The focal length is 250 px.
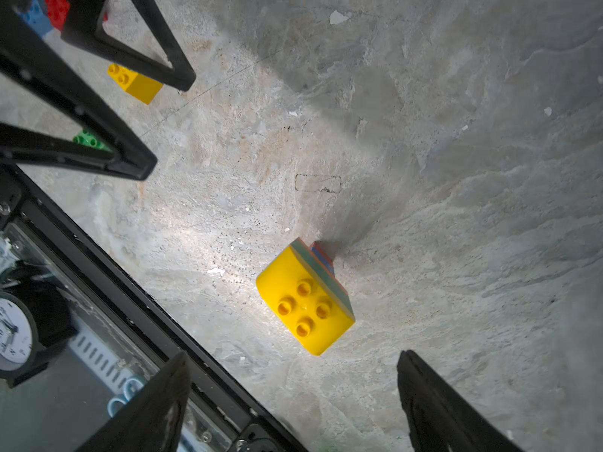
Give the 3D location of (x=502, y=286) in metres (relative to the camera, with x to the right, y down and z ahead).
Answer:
(0.224, 0.063, 0.298)

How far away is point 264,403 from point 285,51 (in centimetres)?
40.7

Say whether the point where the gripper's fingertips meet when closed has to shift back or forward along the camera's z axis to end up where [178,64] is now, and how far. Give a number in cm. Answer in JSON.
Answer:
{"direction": "forward", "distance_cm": 7.4}

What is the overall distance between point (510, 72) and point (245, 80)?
29.8 centimetres

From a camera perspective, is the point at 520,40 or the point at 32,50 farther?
the point at 520,40

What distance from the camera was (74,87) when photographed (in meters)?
0.082

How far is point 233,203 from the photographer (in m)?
0.315

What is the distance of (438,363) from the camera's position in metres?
0.306

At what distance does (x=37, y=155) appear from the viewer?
9.3cm

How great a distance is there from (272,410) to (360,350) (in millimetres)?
133

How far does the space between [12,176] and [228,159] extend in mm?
299

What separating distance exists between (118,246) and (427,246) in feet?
1.277

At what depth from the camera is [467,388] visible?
0.305 metres

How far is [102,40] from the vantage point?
0.508 feet

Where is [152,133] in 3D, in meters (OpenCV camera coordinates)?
(-0.192, -0.112, 0.318)

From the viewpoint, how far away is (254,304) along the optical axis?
1.044 ft

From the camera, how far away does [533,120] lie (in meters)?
0.288

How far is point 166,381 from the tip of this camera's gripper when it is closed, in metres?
0.043

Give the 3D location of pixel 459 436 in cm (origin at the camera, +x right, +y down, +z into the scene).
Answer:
(3.9, 4.9, 6.6)

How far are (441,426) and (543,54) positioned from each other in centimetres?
37.9

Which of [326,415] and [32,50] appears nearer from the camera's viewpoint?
[32,50]

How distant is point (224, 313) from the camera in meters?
0.321

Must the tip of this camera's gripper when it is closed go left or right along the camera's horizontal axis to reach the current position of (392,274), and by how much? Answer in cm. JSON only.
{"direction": "right", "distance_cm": 11.0}

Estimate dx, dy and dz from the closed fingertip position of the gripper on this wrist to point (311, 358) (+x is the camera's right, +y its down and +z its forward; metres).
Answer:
(0.015, 0.102, 0.220)

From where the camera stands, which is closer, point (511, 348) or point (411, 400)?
point (411, 400)
